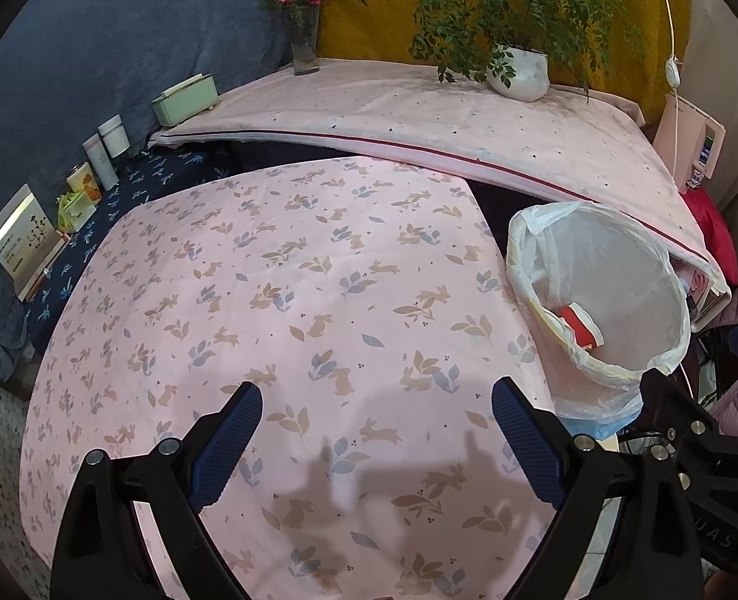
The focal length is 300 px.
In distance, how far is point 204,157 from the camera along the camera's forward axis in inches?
25.17

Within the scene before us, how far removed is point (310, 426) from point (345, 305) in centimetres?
11.1

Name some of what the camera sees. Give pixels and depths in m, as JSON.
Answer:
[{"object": "pink tablecloth", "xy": [275, 294], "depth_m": 0.286}]

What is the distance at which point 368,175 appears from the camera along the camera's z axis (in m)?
0.406

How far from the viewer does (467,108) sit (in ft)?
1.614

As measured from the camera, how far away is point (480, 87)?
2.003 ft

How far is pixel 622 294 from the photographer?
32.7 cm

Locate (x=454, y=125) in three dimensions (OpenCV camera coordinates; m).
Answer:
(0.140, -0.286, 0.426)

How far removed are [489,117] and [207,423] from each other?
1.985 ft

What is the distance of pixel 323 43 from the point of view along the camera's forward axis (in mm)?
881

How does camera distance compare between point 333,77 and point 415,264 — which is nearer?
point 415,264

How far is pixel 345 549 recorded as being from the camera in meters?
0.151

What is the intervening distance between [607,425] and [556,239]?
0.801 ft

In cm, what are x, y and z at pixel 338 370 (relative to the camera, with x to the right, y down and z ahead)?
(-2.4, 5.6, 23.4)

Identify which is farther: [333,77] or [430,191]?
[333,77]

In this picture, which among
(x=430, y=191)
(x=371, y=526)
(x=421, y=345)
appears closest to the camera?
(x=371, y=526)

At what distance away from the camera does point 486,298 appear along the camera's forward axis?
0.258m

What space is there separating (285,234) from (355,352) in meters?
0.178
